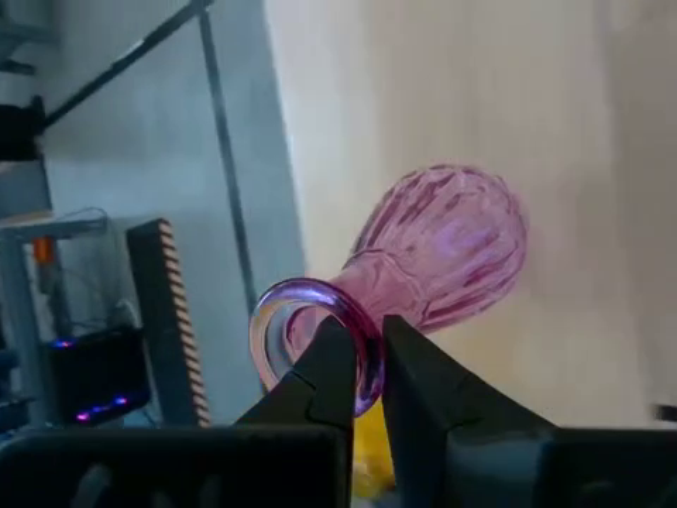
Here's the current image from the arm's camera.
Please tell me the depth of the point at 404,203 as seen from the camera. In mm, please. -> Around 151 mm.
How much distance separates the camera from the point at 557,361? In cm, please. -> Depth: 25.3 cm.
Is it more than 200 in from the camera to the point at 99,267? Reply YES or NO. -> NO.
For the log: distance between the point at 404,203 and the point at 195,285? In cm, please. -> I get 216.9 cm.
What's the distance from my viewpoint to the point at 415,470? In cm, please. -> Close to 7.2 cm.
